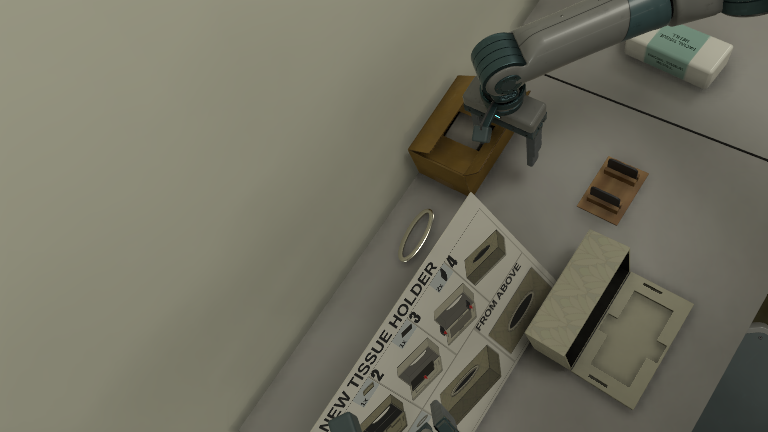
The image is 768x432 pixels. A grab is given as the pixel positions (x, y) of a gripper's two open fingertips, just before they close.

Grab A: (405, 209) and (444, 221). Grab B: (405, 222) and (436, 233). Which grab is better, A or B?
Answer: B

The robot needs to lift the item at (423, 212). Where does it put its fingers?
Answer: [[401, 229], [431, 241]]

